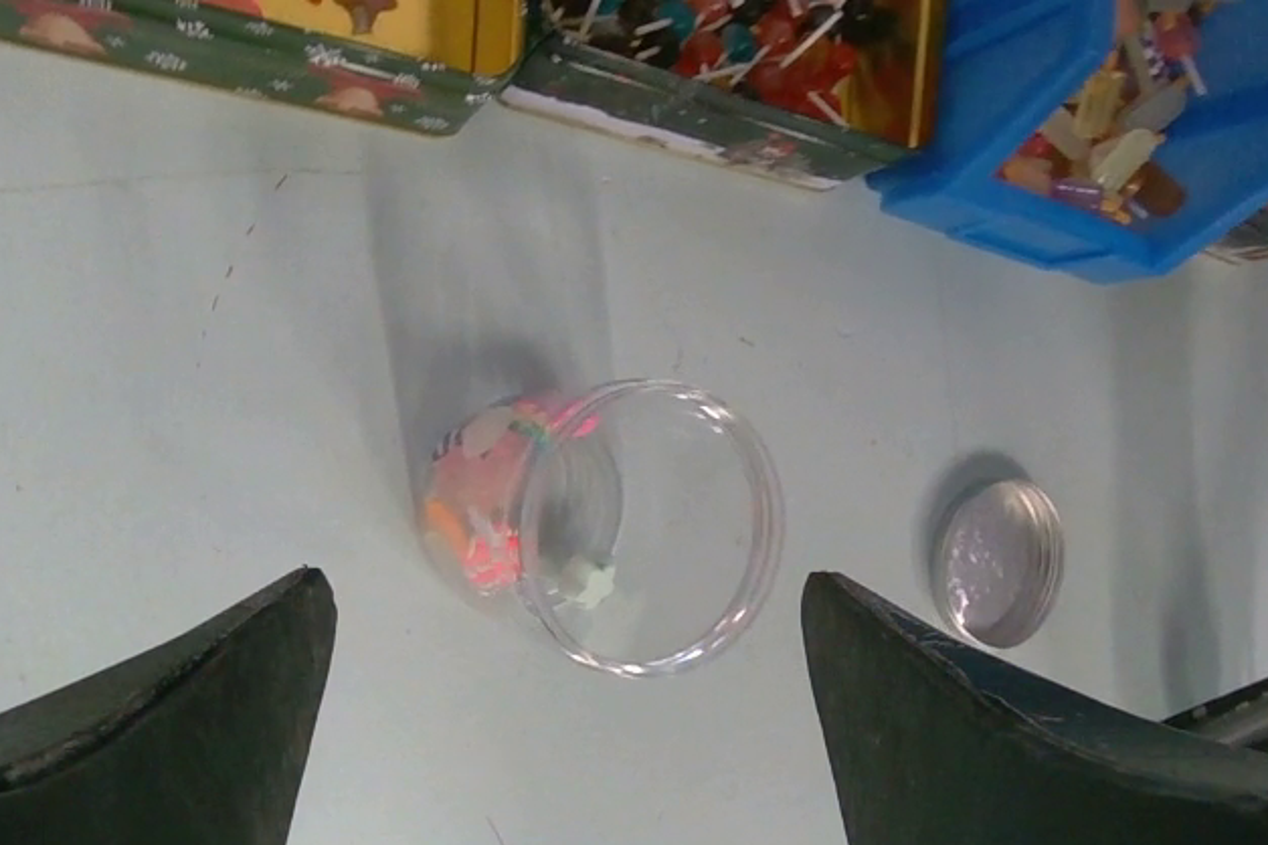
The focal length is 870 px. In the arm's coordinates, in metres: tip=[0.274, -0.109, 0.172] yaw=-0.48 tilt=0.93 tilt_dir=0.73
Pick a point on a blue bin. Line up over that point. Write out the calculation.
Blue bin: at (1242, 150)
Going straight down, the gripper lands at: (354, 525)
Error right in the picture ≈ 0.363 m
Error up in the picture ≈ 0.154 m
Picture right, in the arm's axes = (cos(yaw), sin(yaw)) = (cos(-0.48), sin(-0.48)) = (0.887, -0.462)
Picture up, in the arm's axes = (-sin(yaw), cos(yaw)) = (0.462, 0.887)
Move = error right × picture right + error up × picture up = 0.363 × (0.887, -0.462) + 0.154 × (0.462, 0.887) = (0.393, -0.031) m
Target = tip + move = (0.274, -0.109) + (0.393, -0.031) = (0.667, -0.140) m
Distance to move = √(0.393² + (-0.031)²) = 0.394 m
Lined up before moving (within 0.02 m)? 0.394 ≥ 0.02, so no
